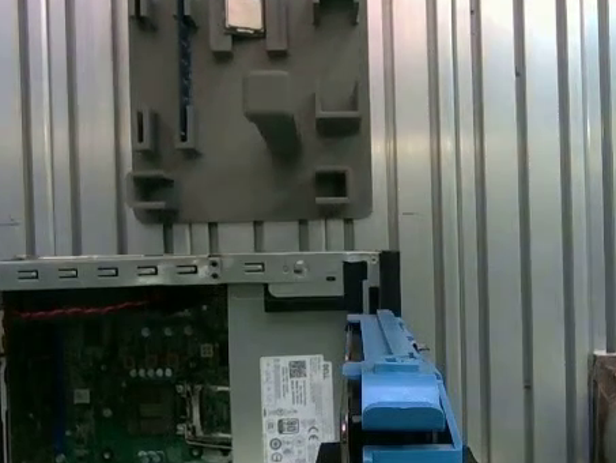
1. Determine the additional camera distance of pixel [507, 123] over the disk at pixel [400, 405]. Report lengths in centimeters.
37.0
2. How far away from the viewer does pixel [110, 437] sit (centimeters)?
46.7
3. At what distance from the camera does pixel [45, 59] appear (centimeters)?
50.2
